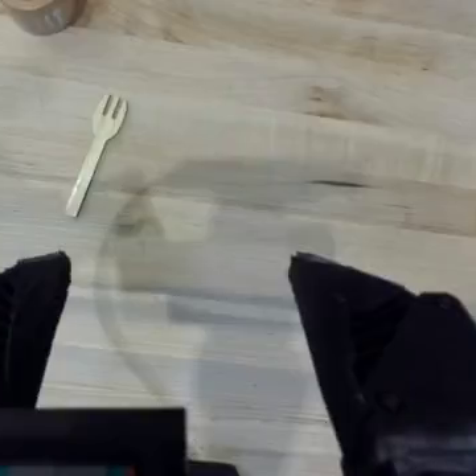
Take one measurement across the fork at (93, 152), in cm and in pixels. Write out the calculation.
Physical size ≈ 11.5 cm
Endpoints: (67, 214), (118, 95)
Size in the image = sqrt((118 - 67)^2 + (214 - 95)^2) = 129 px
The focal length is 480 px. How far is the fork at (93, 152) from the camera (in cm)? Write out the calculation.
Distance from the camera = focal length * physical size / size in the image = 480 * 11.5 / 129 = 42.8 cm
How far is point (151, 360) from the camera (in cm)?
44.9
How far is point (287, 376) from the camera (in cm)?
45.8
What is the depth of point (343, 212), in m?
0.448
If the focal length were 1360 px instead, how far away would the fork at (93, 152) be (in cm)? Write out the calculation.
Distance from the camera = focal length * physical size / size in the image = 1360 * 11.5 / 129 = 121.2 cm
